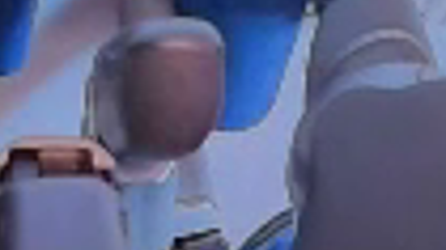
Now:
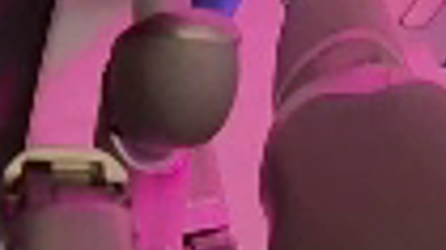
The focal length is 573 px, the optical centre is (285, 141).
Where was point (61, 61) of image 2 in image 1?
out of view
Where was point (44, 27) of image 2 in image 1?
out of view
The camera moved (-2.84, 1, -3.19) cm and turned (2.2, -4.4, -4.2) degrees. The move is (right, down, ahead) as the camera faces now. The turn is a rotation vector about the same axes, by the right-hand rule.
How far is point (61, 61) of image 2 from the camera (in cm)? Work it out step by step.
In image 1: out of view, so can't triangulate
Depth by eye: about 14.6 cm
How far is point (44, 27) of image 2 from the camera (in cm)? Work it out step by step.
In image 1: out of view, so can't triangulate
Depth by eye: about 13.9 cm
